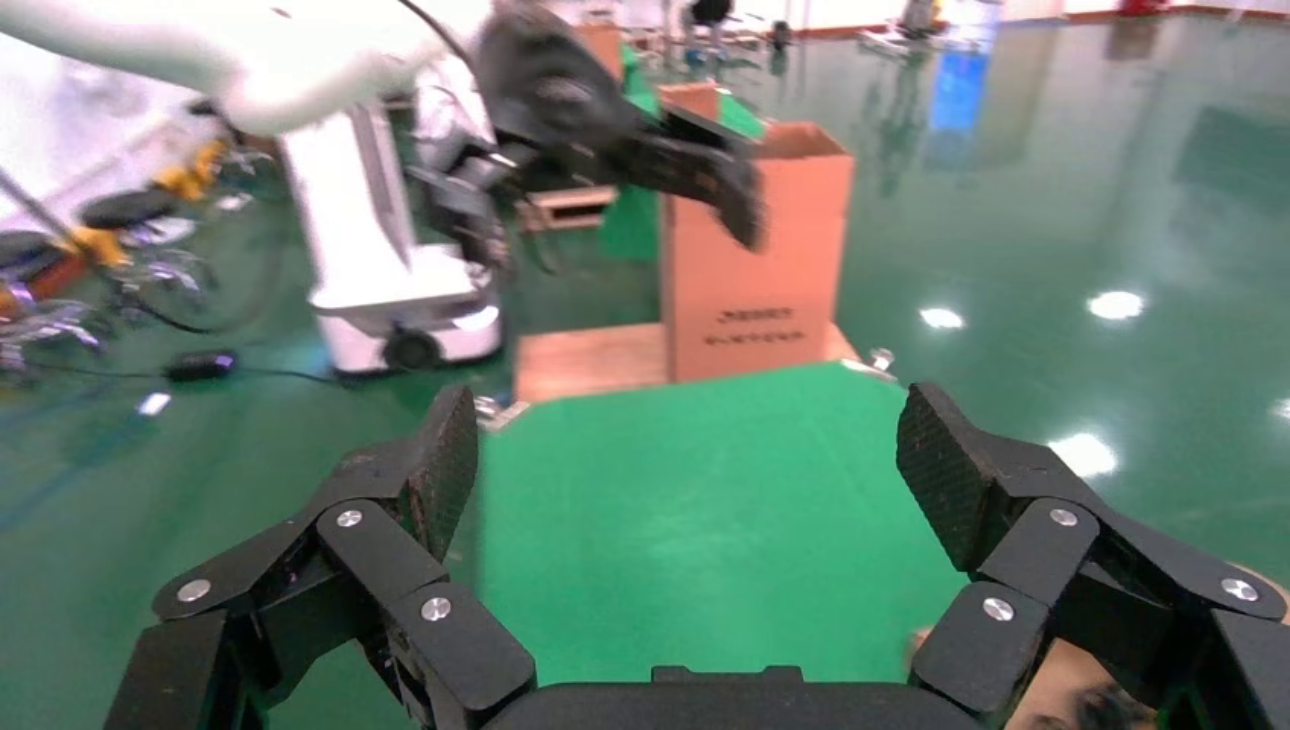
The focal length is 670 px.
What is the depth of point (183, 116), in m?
4.213
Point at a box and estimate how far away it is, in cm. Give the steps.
Pixel: (750, 300)
Opposite edges: (662, 252), (841, 252)
Span in pixels = 841 - 662 = 179 px
True span ≈ 41.8 cm
Distance from the camera = focal length * true span / span in pixels = 670 * 41.8 / 179 = 156.5 cm
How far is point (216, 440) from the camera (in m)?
2.142
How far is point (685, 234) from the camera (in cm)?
150.6
